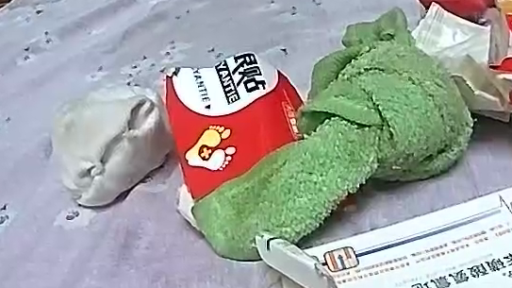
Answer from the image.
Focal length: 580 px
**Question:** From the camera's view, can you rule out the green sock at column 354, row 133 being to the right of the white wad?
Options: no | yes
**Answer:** no

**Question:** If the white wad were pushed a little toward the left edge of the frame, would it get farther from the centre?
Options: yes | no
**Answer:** yes

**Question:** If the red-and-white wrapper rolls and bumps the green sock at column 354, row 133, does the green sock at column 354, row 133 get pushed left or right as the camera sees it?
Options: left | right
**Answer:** right

